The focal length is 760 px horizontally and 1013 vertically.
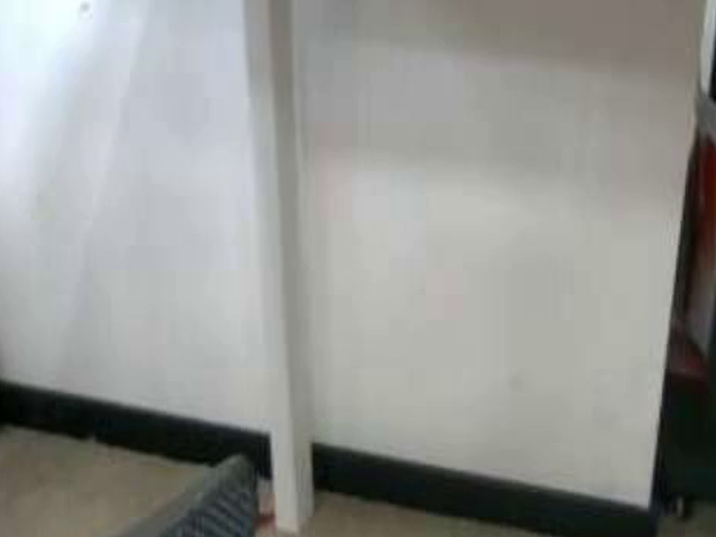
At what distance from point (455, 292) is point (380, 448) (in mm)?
190

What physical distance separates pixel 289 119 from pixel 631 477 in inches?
19.59

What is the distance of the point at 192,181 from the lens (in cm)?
97.7

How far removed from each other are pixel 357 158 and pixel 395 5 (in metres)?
0.134

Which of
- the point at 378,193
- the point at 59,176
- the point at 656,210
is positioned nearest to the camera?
the point at 656,210

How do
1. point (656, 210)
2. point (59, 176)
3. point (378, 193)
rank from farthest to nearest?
point (59, 176), point (378, 193), point (656, 210)

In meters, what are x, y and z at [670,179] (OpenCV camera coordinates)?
(0.334, -0.073, 0.776)

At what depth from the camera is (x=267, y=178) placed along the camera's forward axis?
32.54 inches

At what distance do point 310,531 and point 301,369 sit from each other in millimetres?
151

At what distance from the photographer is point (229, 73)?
0.931m

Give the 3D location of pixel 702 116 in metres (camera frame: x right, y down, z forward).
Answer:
(0.485, -0.164, 1.019)

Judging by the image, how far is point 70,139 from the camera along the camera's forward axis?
102.2cm

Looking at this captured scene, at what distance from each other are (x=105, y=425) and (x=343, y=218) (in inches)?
16.60

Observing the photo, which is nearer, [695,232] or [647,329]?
[647,329]

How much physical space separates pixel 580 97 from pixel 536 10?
0.270 ft

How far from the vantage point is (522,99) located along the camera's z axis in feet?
2.675

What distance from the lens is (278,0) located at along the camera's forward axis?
31.38 inches

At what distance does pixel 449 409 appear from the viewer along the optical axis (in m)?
0.917

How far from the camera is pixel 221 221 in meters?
0.973

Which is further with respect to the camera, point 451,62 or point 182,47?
point 182,47

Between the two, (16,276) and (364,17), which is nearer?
(364,17)

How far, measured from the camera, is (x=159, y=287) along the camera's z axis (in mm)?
1024

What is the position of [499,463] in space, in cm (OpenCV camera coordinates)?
(17.5, 18.2, 90.8)
